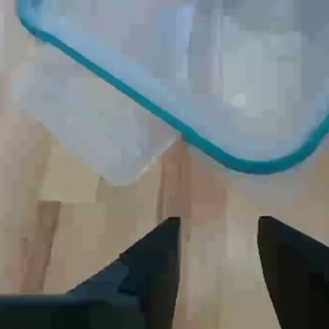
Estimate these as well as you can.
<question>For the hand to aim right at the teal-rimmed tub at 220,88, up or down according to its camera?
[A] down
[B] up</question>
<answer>[B]</answer>
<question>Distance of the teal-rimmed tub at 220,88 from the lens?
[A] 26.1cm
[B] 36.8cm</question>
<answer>[A]</answer>
